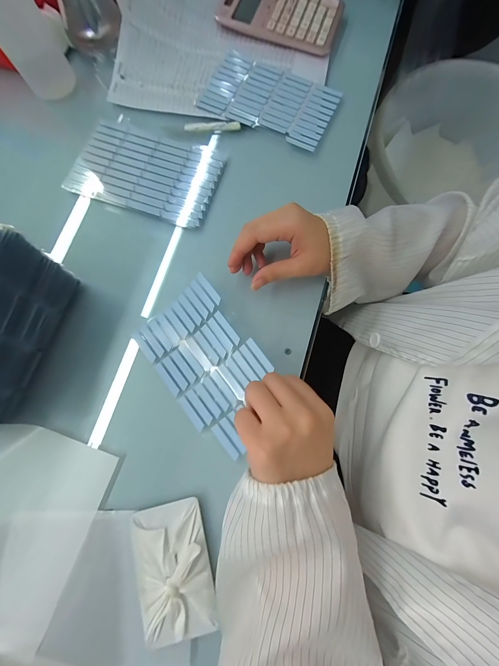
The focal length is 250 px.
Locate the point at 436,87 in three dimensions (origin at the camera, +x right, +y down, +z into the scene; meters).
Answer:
(0.493, -0.647, 0.651)

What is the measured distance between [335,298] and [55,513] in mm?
369

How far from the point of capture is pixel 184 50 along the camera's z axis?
0.366m

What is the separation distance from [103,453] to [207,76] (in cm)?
51.5

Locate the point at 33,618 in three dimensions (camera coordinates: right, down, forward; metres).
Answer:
(-0.202, 0.267, 0.232)

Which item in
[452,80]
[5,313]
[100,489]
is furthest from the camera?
[452,80]

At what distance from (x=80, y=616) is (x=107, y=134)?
21.79 inches

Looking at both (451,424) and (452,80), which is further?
(452,80)

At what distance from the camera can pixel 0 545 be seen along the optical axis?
24.4 cm

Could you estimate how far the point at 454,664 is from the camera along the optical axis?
0.138 metres

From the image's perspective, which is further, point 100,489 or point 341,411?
point 341,411

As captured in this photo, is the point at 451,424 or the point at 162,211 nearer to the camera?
the point at 451,424

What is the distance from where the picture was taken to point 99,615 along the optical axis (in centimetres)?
23.7

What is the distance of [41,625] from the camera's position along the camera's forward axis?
0.230m

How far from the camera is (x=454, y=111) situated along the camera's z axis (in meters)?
0.699

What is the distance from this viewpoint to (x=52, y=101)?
0.362m

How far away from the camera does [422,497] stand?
19.3 centimetres

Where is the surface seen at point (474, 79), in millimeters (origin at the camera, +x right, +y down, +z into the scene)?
(579, -653, 636)

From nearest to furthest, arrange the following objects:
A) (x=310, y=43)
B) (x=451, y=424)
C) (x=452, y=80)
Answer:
(x=451, y=424) → (x=310, y=43) → (x=452, y=80)

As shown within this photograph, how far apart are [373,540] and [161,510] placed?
0.199 meters

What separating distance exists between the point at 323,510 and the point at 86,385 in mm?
301

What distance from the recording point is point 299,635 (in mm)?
155

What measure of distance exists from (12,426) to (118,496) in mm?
135
